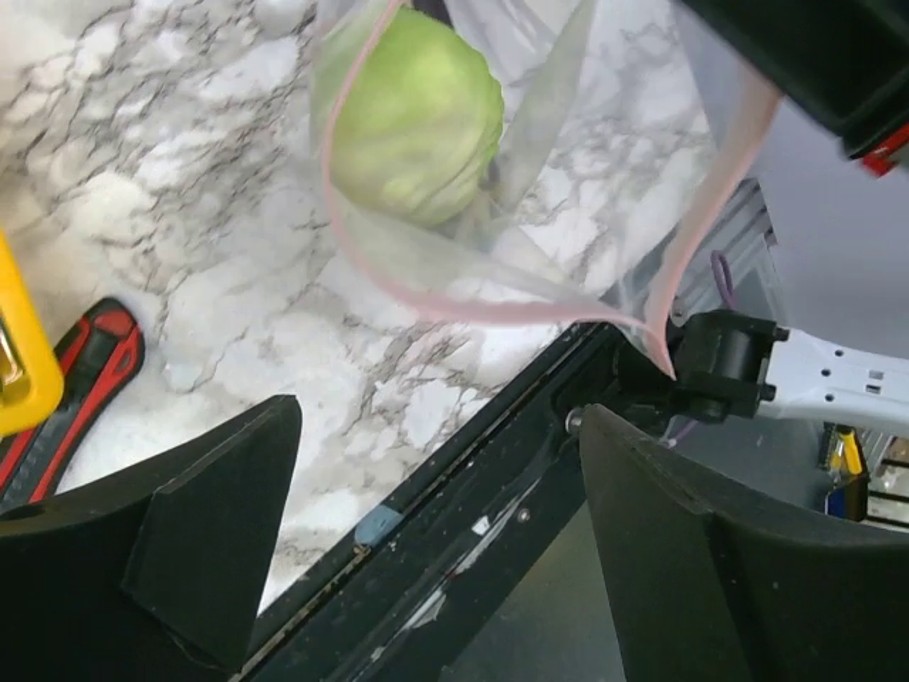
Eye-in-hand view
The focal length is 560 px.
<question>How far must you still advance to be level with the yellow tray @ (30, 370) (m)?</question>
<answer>0.067 metres</answer>
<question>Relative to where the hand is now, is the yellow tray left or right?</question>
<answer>Left</answer>
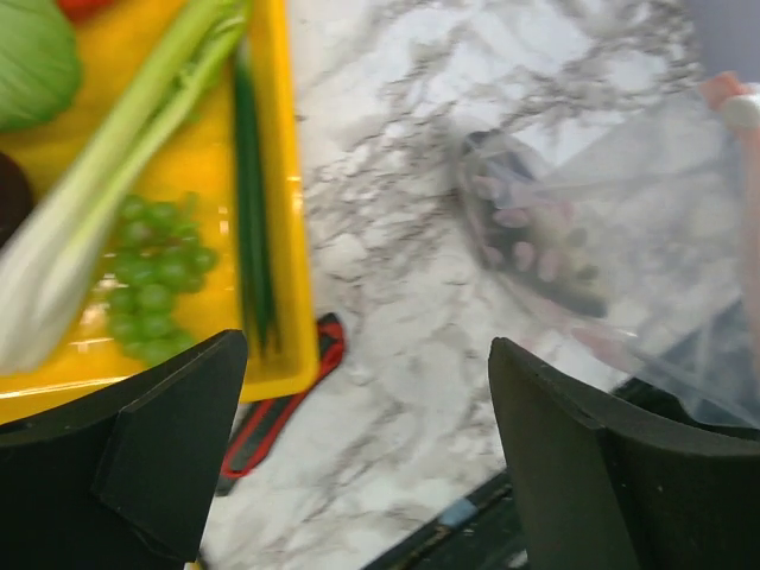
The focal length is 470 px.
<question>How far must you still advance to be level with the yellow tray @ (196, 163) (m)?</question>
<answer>0.216 metres</answer>
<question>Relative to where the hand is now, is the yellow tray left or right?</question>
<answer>Left</answer>
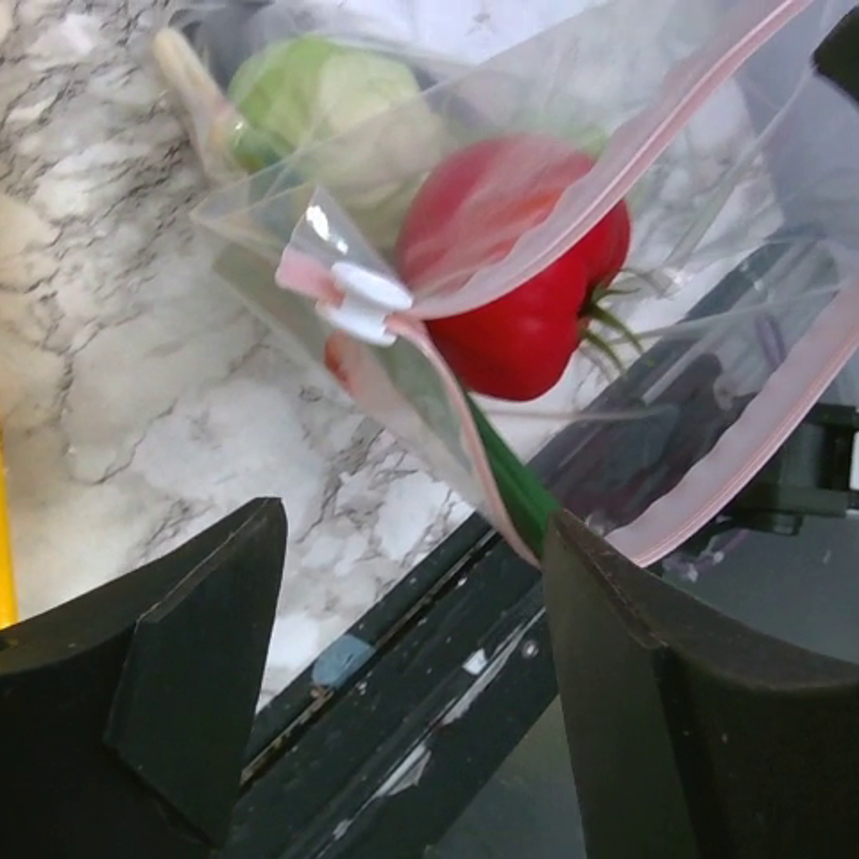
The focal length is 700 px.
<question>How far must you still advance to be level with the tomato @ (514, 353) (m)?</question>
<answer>0.071 metres</answer>
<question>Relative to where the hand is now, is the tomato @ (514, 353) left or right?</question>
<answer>Right</answer>
